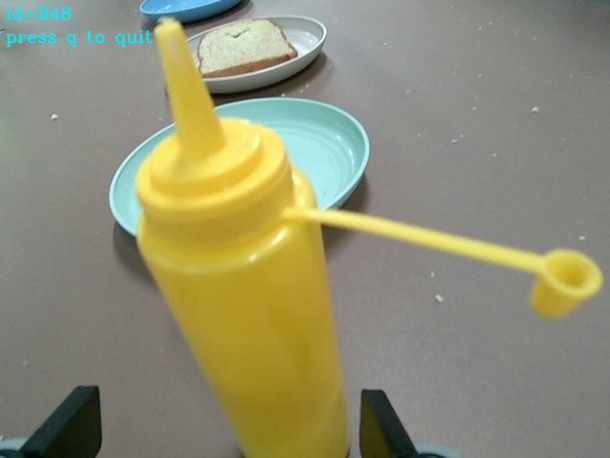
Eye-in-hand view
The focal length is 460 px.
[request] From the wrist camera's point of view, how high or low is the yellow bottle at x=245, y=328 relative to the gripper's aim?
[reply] Moving 4 cm up aligns it.
